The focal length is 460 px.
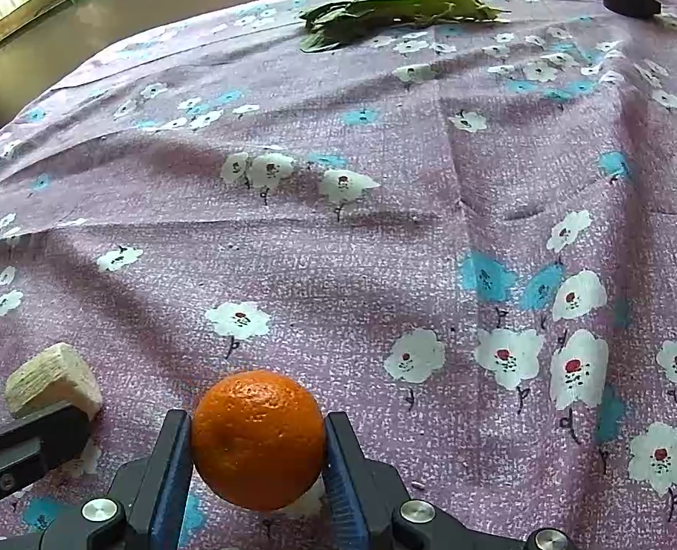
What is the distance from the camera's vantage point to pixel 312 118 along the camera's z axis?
27.0 centimetres

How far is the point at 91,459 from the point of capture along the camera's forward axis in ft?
0.464

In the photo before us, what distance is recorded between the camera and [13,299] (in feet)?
0.720

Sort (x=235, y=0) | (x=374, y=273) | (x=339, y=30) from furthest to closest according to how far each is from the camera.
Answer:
(x=235, y=0)
(x=339, y=30)
(x=374, y=273)

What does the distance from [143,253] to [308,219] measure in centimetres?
8.3

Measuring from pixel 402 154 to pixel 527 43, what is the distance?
178 millimetres

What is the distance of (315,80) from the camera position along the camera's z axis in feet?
1.033

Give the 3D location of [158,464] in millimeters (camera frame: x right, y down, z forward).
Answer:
(-36, 40, 84)

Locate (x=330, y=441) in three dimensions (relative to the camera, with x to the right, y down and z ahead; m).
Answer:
(-0.001, 0.040, 0.104)

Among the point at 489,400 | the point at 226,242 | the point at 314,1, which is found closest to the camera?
the point at 489,400

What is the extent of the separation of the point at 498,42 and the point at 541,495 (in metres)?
0.318

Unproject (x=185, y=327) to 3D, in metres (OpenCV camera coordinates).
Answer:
(-0.059, 0.021, 0.170)

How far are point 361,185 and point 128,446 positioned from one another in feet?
0.475

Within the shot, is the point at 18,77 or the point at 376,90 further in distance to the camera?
the point at 18,77

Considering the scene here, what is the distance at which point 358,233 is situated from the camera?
19.3cm

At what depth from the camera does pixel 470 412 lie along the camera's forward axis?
12.8 cm

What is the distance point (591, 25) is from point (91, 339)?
0.440 m

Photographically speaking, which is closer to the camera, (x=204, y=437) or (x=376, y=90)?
(x=204, y=437)

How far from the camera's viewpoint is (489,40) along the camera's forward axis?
1.009ft

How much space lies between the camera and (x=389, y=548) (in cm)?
6.9

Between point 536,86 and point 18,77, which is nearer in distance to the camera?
point 536,86

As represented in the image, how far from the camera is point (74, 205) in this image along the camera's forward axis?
0.277 metres

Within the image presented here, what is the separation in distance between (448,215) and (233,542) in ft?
0.475
